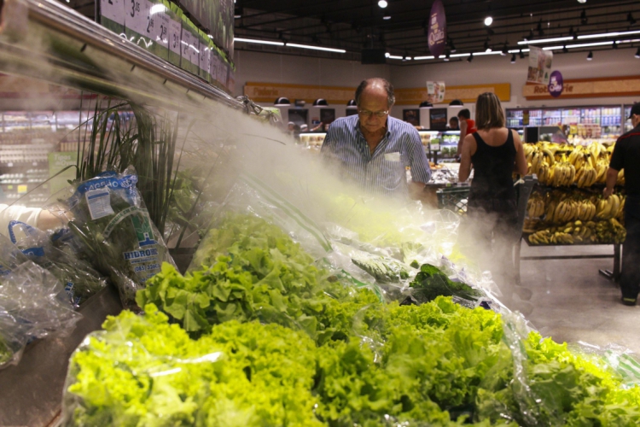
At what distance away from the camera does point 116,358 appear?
0.86m

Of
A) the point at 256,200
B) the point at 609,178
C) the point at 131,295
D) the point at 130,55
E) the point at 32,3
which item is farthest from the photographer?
the point at 609,178

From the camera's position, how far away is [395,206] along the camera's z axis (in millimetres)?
3383

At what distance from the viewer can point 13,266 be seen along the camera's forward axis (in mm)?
1422

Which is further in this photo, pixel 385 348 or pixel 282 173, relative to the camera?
pixel 282 173

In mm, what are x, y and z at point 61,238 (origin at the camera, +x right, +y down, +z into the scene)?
(-831, 81, 1644)

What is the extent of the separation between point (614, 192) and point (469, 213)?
8.29 ft

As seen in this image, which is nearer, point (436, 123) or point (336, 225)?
point (336, 225)

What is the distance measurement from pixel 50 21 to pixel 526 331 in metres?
1.22

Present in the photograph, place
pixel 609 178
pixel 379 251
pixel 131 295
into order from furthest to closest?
pixel 609 178, pixel 379 251, pixel 131 295

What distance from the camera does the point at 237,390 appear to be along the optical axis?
2.88 feet

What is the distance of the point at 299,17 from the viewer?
17328mm

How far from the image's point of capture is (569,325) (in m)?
5.07

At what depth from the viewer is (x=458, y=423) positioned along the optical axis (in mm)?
1023

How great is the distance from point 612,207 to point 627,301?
1.37m

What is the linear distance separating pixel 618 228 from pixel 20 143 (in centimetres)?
697

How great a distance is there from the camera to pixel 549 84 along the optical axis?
16906 mm

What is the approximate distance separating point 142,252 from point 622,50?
21.4 metres

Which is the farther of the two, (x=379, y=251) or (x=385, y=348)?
(x=379, y=251)

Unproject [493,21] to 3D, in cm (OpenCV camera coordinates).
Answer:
(672, -741, 1975)

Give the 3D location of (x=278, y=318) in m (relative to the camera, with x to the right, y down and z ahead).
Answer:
(-0.10, 0.25, 1.21)

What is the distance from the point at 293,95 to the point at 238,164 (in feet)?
59.4

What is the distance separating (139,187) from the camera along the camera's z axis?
1.72 meters
